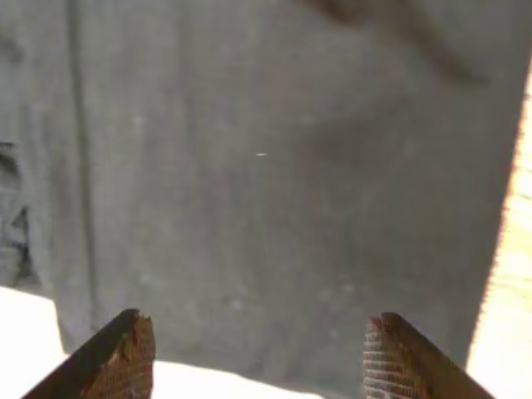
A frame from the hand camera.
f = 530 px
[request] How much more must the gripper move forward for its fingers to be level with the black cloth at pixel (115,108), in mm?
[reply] Around 137 millimeters to go.
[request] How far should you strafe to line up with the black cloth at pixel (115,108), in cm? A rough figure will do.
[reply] Best guess: 6 centimeters left.
